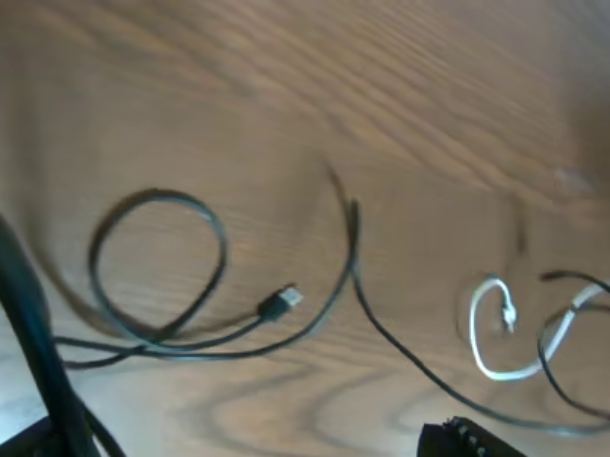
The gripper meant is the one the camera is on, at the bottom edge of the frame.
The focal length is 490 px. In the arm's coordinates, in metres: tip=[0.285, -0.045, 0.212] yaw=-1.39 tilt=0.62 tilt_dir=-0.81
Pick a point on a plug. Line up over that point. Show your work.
Plug: pixel (286, 297)
Spot straight below the gripper: (57, 284)
Offset right in the picture ≈ 0.158 m
Offset up in the picture ≈ -0.020 m
Picture right, in the arm's axes = (cos(yaw), sin(yaw)) = (cos(-1.39), sin(-1.39)) = (0.180, -0.984)
Picture up, in the arm's axes = (-sin(yaw), cos(yaw)) = (0.984, 0.180)
Move = offset right × picture right + offset up × picture up = 0.158 × (0.180, -0.984) + (-0.020) × (0.984, 0.180) = (0.009, -0.159) m
Target = tip + move = (0.285, -0.045) + (0.009, -0.159) = (0.294, -0.204) m
Distance to move = √(0.009² + (-0.159)²) = 0.159 m
Lined up to begin with (within 0.02 m)? 0.159 ≥ 0.02, so no
